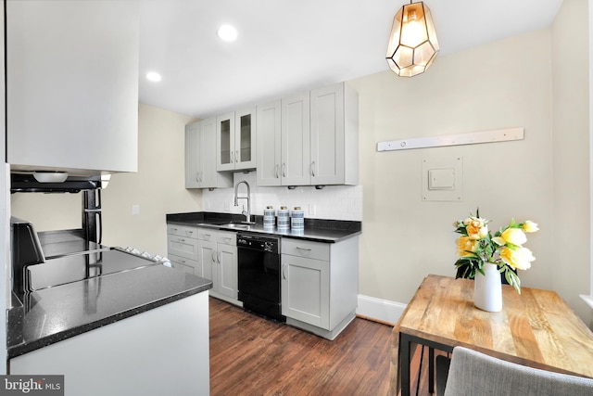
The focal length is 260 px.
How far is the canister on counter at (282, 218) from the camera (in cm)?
312.3
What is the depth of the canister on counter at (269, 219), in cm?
316.2
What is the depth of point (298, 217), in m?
2.955
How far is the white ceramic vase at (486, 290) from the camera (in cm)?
126.6
